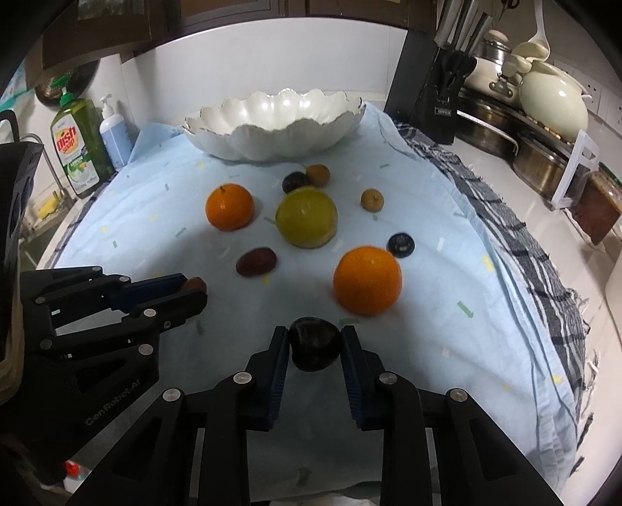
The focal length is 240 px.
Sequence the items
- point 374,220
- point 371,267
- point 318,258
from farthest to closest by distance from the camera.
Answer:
point 374,220, point 318,258, point 371,267

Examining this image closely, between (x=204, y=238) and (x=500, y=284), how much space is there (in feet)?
0.86

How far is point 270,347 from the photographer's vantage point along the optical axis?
9.9 centimetres

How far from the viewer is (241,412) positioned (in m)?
0.06

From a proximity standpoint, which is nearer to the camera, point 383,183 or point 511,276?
point 511,276

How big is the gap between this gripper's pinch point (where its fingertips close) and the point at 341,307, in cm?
2.9

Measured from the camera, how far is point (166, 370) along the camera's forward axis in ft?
0.40

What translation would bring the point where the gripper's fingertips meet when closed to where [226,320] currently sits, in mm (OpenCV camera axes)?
(-59, -2, 18)

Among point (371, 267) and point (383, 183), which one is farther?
point (383, 183)

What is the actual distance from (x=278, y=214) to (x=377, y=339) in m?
0.11

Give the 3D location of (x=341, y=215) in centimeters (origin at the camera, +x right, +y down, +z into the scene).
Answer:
(2.5, -4.8, 21.4)

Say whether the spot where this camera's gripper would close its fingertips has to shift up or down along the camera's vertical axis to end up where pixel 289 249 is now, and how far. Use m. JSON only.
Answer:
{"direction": "up", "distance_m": 0.051}

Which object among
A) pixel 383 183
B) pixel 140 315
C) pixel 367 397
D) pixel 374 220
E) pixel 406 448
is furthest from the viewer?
pixel 383 183

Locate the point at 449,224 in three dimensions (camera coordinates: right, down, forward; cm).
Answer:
(13.0, -4.1, 20.1)

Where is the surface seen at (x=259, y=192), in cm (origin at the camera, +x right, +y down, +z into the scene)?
(-6.0, -8.2, 24.5)

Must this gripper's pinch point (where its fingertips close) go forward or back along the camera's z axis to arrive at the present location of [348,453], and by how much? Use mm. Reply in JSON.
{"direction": "back", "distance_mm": 36}

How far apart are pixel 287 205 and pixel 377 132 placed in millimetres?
302

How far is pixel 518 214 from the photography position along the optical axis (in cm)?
23.4

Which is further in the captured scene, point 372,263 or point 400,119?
point 400,119

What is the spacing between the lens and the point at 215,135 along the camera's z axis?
22.7 centimetres

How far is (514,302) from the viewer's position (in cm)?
14.0

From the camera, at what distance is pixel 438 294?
6.13 inches

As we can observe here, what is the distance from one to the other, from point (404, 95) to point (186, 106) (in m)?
0.45

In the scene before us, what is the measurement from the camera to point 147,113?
1.113 feet

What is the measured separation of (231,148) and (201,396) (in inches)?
10.40

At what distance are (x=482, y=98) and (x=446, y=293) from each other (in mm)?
465

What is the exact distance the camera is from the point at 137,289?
115 mm
